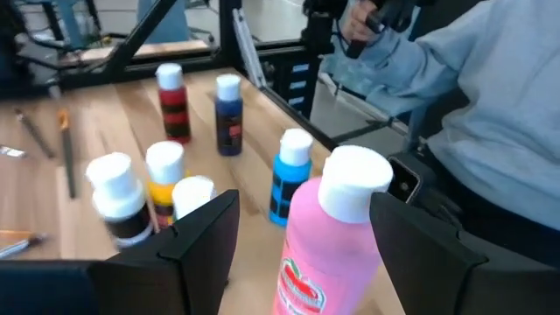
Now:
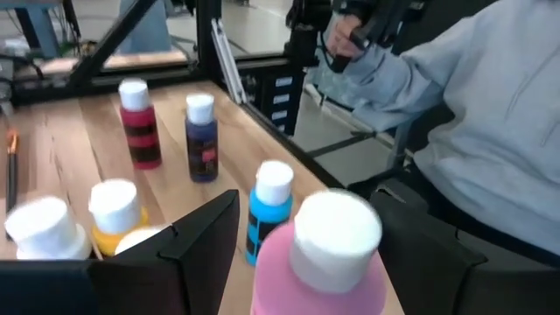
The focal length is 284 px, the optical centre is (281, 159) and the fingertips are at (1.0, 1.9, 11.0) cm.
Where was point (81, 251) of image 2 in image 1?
[139, 199]
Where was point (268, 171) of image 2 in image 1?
[290, 137]
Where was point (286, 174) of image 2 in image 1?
[306, 139]
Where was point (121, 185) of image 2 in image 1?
[170, 145]
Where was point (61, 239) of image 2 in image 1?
[126, 187]
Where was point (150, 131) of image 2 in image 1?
[182, 109]
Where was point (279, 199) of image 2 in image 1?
[300, 161]
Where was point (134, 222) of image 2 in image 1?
[182, 174]
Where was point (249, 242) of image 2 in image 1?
[273, 203]
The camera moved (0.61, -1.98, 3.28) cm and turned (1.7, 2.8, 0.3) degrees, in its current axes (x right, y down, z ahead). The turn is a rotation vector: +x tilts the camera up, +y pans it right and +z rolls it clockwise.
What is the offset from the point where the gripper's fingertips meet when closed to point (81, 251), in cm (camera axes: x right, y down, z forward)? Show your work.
Same point in image 1: (139, 199)
Lens distortion: small
With the camera's turn undone = (139, 199) rotated by (-1.7, -2.8, -0.3) degrees = (121, 210)
Parallax in y = 210 − 251 = -41 px
Pixels from centre = 210 − 159 = 51 px
Depth = (focal length × move down − pixels from centre × move ahead) ÷ parallax = (284 × (-1.98) − 51 × 3.28) ÷ (-41) = (-562.32 − 167.28) ÷ (-41) = -729.6 ÷ (-41) = 17.8 cm
Right of the camera ≈ -12.7 cm
Down from the camera ≈ 5.8 cm
Offset = (right, down, depth) − fingertips = (-12.7, 5.8, 17.8) − (1.0, 1.9, 11.0) = (-13.7, 3.9, 6.8) cm
Would the fingertips close on that exact spot? no
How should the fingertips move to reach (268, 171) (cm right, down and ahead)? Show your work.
Same point in image 1: (290, 137)
Lens distortion: small
With the camera's turn undone = (290, 137) rotated by (-1.7, -2.8, -0.3) degrees = (276, 145)
Parallax in y = 145 − 171 = -26 px
Pixels from centre = 145 − 159 = -14 px
Depth = (focal length × move down − pixels from centre × move ahead) ÷ parallax = (284 × (-1.98) − (-14) × 3.28) ÷ (-26) = (-562.32 − (-45.92)) ÷ (-26) = -516.4 ÷ (-26) = 19.9 cm
Right of the camera = (x − centre x) × depth ÷ focal length = (268 − 281) × 19.9 ÷ 284 = -0.9 cm
Down from the camera = (y − centre y) × depth ÷ focal length = (171 − 159) × 19.9 ÷ 284 = 0.8 cm
Offset = (right, down, depth) − fingertips = (-0.9, 0.8, 19.9) − (1.0, 1.9, 11.0) = (-1.9, -1.1, 8.9) cm
Would the fingertips close on that exact spot? no
